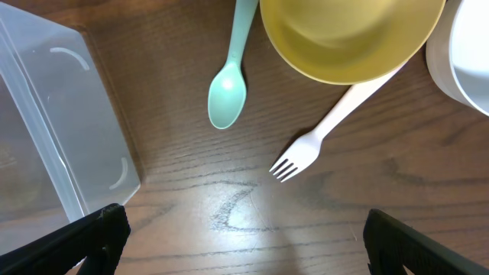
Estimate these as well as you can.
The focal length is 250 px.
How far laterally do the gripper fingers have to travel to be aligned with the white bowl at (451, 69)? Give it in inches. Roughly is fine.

Close to 6 inches right.

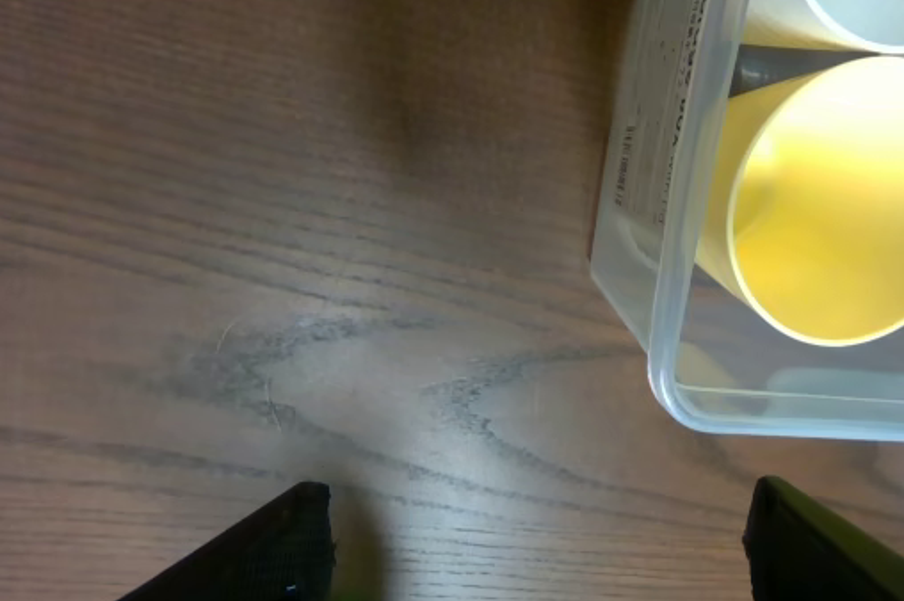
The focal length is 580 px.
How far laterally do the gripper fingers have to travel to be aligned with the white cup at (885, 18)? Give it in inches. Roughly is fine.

Close to 3 inches right.

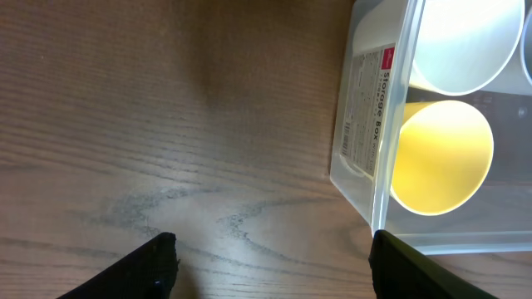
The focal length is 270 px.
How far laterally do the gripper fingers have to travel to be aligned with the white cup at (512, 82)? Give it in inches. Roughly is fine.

Close to 10 inches right.

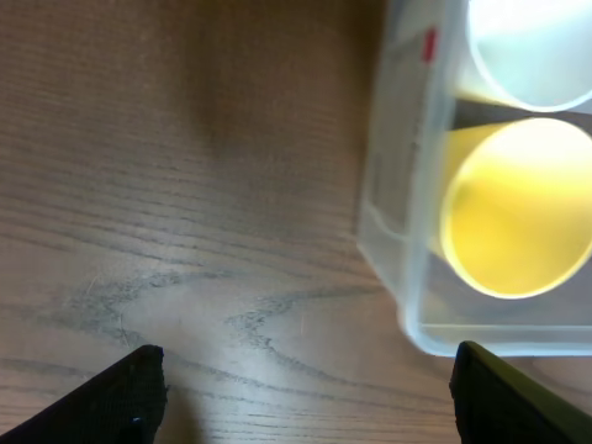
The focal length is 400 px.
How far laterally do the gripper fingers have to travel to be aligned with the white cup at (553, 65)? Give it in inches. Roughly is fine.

Close to 4 inches right.

